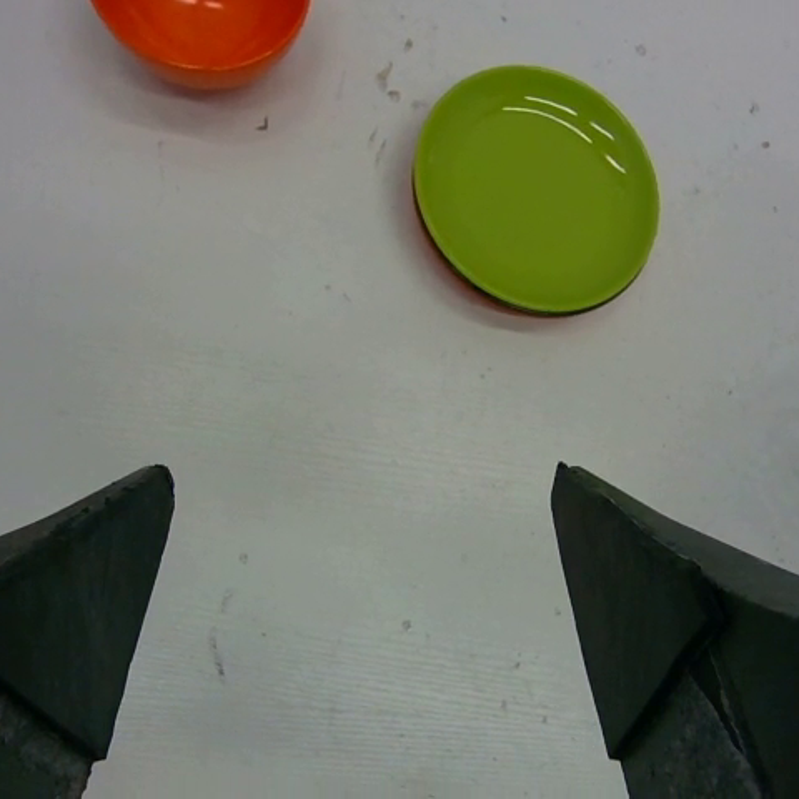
**Question:** Which side edge of the frame is the lime green plate at (535, 175) farthest from: right or left?
**Answer:** left

**Question:** If one sentence says the lime green plate at (535, 175) is not left of centre and another says the lime green plate at (535, 175) is not right of centre, which sentence is correct, the first or the second?
**Answer:** the first

